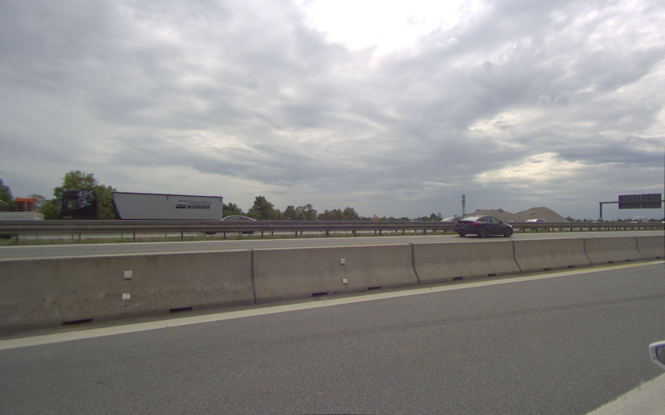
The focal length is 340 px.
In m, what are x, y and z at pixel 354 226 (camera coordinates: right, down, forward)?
(1.22, 0.98, 21.17)

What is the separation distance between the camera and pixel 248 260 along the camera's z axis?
562 cm

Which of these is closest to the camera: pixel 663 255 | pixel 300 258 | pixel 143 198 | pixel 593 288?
pixel 300 258

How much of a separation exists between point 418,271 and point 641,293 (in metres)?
4.14

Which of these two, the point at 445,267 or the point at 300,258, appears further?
the point at 445,267

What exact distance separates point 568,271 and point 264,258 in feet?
26.4

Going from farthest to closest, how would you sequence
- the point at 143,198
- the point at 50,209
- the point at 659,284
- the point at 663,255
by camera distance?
the point at 143,198 → the point at 50,209 → the point at 663,255 → the point at 659,284

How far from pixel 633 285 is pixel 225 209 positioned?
3325 cm

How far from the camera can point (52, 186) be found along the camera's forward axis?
58422 millimetres

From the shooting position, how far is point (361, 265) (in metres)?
6.72

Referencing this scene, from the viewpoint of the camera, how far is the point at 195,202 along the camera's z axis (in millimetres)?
33693

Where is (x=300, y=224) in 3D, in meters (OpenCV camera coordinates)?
(-1.98, 0.77, 19.37)

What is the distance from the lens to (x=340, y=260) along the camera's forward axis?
21.2ft

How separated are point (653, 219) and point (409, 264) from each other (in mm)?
55421

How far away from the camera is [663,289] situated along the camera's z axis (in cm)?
695

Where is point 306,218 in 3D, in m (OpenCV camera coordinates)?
(-1.92, 0.53, 22.57)

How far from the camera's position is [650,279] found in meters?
7.92

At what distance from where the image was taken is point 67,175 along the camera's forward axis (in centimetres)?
5713

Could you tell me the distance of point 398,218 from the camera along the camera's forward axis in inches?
1042

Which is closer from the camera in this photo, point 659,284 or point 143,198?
point 659,284

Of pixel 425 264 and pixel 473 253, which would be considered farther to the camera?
pixel 473 253

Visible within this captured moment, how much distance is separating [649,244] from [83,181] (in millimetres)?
72484

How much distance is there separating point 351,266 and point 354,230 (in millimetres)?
17511
